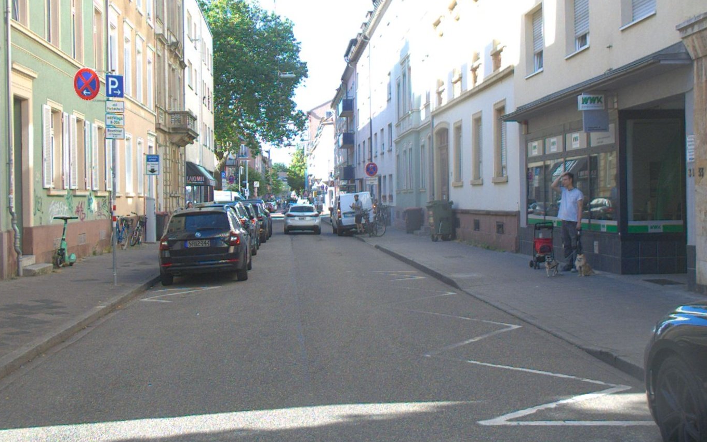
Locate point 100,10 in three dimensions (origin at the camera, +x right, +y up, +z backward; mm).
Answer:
(-7747, 6152, -25175)

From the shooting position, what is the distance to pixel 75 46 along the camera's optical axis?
22.9 m

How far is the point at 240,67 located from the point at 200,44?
2228 centimetres

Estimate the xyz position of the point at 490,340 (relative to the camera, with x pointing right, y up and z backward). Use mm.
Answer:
(1523, -1274, -9479)

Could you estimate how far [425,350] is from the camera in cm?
901

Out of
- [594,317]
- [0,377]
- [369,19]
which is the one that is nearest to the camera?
[0,377]

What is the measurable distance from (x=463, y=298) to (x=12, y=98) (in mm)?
9972

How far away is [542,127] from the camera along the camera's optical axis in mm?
19862

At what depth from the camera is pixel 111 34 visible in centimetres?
2776

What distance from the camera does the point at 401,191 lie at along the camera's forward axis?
144 feet

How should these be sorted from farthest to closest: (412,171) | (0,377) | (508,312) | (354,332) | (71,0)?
(412,171) → (71,0) → (508,312) → (354,332) → (0,377)

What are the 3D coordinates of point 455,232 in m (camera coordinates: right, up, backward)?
(3.54, -0.37, -29.48)

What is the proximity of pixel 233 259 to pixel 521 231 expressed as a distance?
343 inches

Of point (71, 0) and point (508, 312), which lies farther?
point (71, 0)

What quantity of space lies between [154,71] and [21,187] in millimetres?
17915

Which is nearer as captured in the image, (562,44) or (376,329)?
(376,329)

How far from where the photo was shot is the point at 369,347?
30.1 feet

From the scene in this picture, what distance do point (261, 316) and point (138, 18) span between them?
75.5 feet

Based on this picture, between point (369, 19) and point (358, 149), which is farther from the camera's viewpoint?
point (358, 149)

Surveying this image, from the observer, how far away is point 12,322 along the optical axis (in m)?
11.1

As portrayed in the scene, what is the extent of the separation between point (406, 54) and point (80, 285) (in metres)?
26.2

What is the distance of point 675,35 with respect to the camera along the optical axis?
42.1ft

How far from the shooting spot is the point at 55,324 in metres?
10.9
